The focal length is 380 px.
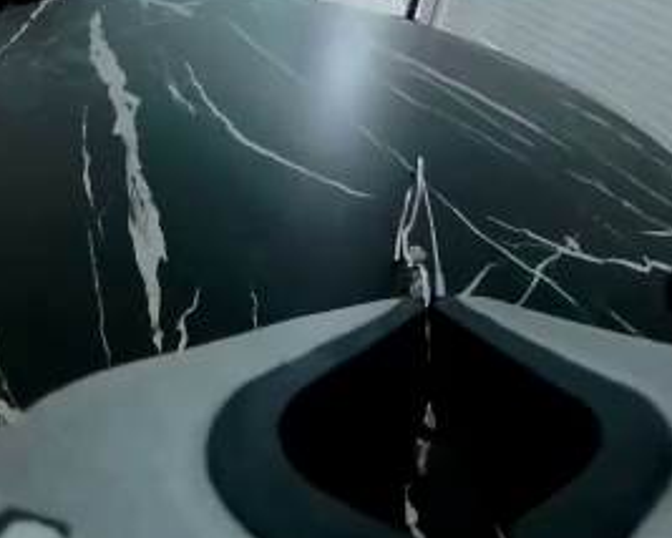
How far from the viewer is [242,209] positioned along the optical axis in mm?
197

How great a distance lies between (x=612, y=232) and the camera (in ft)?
0.741

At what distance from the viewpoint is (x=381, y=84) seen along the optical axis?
33.0 cm

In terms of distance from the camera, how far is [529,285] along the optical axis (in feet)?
0.619

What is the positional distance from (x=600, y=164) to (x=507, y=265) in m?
0.199

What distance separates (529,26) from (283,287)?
0.684m

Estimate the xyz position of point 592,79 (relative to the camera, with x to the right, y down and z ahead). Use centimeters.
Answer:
(41.5, -28.6, 46.8)

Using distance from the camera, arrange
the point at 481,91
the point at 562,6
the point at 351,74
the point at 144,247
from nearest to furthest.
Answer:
the point at 144,247
the point at 351,74
the point at 481,91
the point at 562,6

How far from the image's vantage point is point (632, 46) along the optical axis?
0.387 meters

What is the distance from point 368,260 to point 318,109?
0.486ft

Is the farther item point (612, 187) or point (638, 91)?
point (638, 91)

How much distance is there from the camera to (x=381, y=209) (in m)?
0.213

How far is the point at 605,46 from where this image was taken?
42.6cm

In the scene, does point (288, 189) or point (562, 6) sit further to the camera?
point (562, 6)

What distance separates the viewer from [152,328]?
0.491ft

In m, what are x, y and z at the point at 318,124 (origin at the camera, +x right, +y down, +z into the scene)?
(-0.015, -0.101, 0.261)

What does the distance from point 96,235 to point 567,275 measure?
238 millimetres

